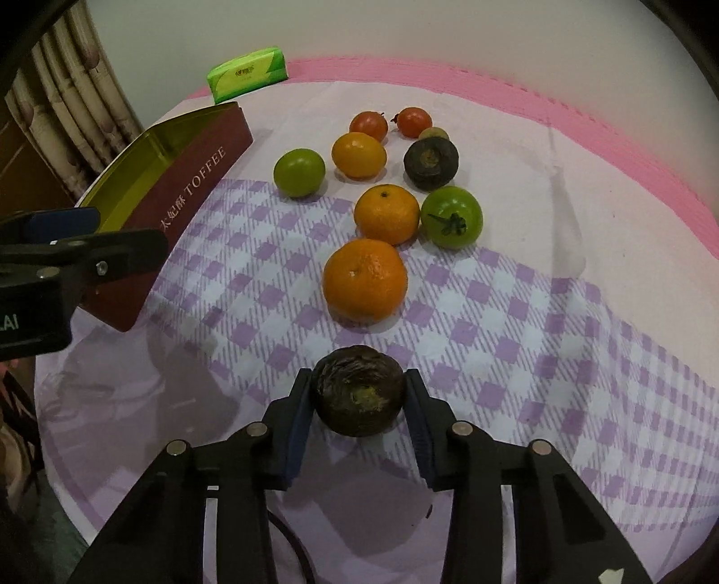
Depth reading at point (160, 170) (cm)?
=> 24.8 cm
please estimate depth for the cloth seen at (517, 323)
Answer in cm.
=> 13.3 cm
The small dark fruit seen at (358, 391) from point (378, 211), distance (cm)?
=> 9.2 cm
Tell me which of point (436, 102) and the small dark fruit seen at (358, 391) sits nearer to the lens.
=> the small dark fruit seen at (358, 391)
For this image, is point (378, 211) less than 20 cm away from the camera?
=> yes
